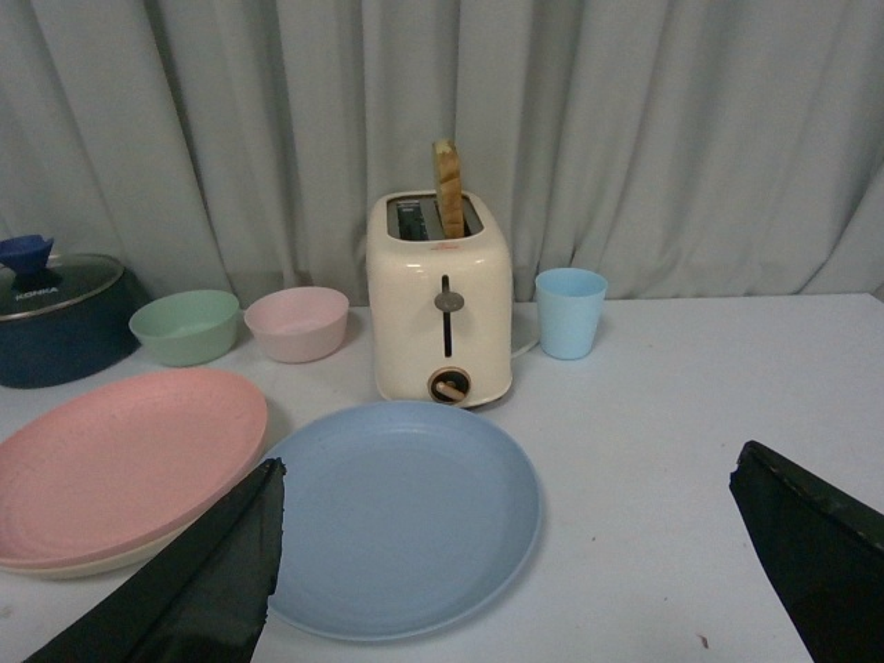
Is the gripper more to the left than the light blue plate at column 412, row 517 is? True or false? False
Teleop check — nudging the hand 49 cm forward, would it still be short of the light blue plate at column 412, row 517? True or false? False
